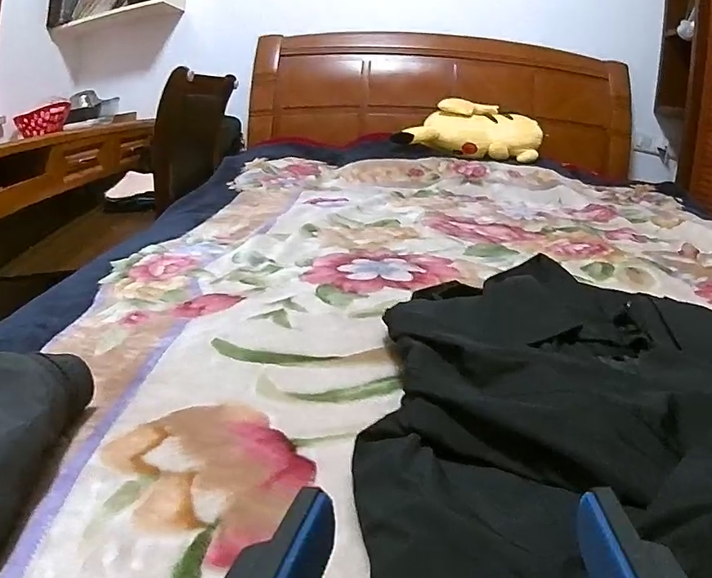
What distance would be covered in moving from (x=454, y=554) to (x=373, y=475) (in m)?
0.074

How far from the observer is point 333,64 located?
175.0 cm

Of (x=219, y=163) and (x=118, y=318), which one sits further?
(x=219, y=163)

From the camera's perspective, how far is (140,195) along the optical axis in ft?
4.607

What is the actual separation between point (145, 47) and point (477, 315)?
1974 millimetres

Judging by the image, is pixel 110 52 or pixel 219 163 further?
pixel 110 52

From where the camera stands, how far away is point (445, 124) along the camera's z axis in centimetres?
156.8

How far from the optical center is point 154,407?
0.367m

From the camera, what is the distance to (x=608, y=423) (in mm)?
276

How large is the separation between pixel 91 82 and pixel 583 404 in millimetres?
2267

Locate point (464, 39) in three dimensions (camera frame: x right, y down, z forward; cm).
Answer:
(36.0, -96.1, 172.0)

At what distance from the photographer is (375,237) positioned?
841 mm

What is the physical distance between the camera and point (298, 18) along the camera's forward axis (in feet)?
5.764

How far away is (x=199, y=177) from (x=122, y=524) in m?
1.237

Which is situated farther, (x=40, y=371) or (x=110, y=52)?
(x=110, y=52)

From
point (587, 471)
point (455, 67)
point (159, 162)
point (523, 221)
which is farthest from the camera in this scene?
point (455, 67)

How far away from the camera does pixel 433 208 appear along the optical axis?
1109 millimetres

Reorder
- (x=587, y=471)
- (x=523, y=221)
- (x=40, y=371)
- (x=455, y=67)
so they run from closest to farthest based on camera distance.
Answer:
(x=587, y=471)
(x=40, y=371)
(x=523, y=221)
(x=455, y=67)

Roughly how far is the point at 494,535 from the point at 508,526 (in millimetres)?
14

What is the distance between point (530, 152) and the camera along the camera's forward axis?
60.90 inches

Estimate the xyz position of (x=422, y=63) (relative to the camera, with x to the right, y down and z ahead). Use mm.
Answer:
(207, -843, 1731)

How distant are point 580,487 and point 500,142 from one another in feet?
4.781

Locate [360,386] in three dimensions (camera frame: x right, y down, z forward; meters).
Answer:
(0.003, 0.076, 0.391)
